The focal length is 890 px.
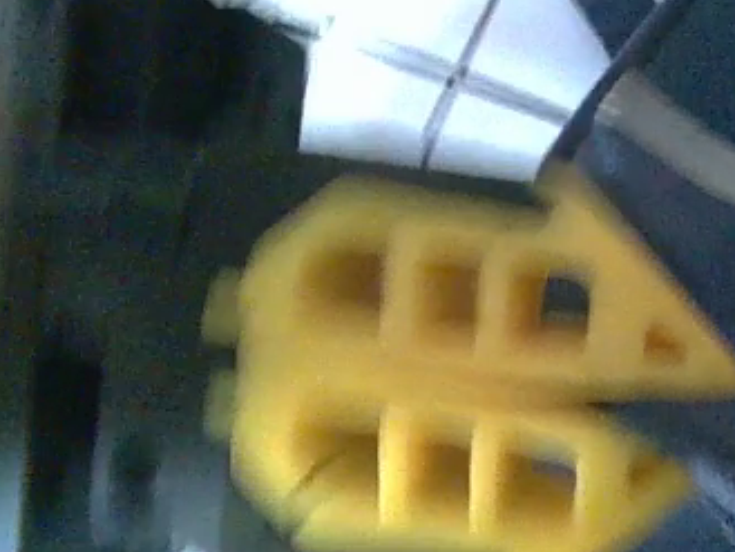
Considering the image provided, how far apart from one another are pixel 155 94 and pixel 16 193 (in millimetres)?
24

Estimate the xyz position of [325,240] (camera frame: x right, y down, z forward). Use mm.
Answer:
(-5, -4, 103)

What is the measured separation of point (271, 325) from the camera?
104mm

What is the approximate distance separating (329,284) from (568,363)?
0.030m

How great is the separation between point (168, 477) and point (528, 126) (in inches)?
10.57

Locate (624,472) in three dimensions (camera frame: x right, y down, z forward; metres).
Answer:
(0.032, 0.024, 0.105)

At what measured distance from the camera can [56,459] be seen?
0.111 metres

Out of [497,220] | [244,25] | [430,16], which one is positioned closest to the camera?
[497,220]

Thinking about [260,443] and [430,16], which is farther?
[430,16]

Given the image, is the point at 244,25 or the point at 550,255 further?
the point at 244,25

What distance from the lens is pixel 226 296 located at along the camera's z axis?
10.4 cm

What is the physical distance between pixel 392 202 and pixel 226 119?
0.146ft

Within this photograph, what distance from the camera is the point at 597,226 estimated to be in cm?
10.4

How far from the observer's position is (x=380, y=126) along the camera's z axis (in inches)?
16.02

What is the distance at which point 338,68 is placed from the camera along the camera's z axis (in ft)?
1.434

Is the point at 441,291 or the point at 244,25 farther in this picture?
the point at 244,25

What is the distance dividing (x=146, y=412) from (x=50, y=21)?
0.156 ft

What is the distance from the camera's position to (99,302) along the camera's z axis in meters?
0.107

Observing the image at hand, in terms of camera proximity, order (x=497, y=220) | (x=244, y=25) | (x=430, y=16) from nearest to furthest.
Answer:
1. (x=497, y=220)
2. (x=244, y=25)
3. (x=430, y=16)

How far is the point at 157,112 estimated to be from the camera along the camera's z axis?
126 millimetres

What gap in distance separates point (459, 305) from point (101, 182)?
0.142ft

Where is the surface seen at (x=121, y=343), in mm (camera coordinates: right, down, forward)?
(-28, 8, 107)

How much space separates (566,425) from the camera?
103mm
